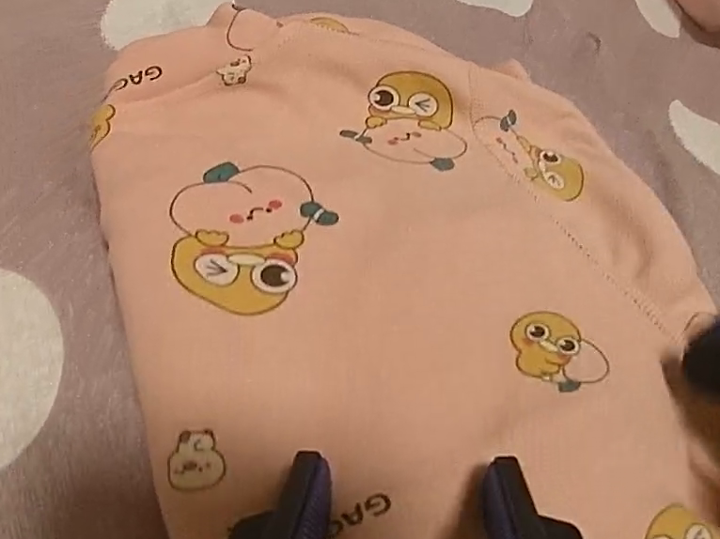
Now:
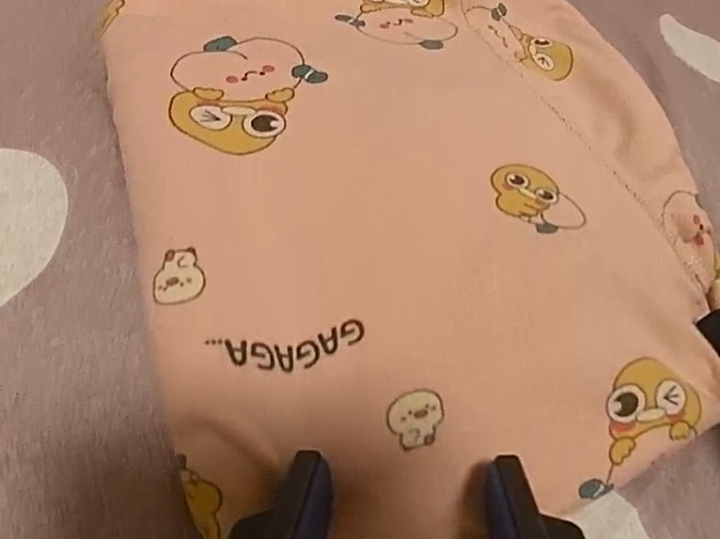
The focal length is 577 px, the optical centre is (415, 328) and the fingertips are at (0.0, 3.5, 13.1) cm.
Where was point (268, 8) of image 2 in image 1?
[271, 121]
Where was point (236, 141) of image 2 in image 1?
[245, 298]
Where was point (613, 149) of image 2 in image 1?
[631, 275]
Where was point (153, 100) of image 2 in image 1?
[153, 248]
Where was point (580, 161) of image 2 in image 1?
[599, 292]
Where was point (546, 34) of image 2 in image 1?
[556, 147]
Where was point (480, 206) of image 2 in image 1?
[501, 366]
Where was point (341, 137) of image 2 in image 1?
[354, 287]
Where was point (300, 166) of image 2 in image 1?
[314, 326]
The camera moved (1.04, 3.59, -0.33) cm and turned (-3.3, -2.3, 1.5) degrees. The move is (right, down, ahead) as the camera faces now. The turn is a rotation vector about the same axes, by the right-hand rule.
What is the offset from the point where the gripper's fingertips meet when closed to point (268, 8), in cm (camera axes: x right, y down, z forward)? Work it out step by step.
Match in image 1: (271, 121)
Lens distortion: too large to triangulate
Estimated depth ≈ 17.7 cm
Right of the camera ≈ -5.2 cm
Down from the camera ≈ -11.3 cm
From the fingertips = (right, down, depth) − fingertips = (-5.2, -11.3, 17.7) − (0.0, 3.5, 13.1) = (-5.2, -14.8, 4.6) cm
Would closing now pinch that exact spot? no
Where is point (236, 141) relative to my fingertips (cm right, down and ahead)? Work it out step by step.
Match in image 1: (245, 298)
Lens distortion: too large to triangulate
Estimated depth ≈ 14.0 cm
Right of the camera ≈ -4.7 cm
Down from the camera ≈ -4.9 cm
From the fingertips = (right, down, depth) − fingertips = (-4.7, -4.9, 14.0) − (0.0, 3.5, 13.1) = (-4.7, -8.4, 0.9) cm
Would closing now pinch that exact spot? no
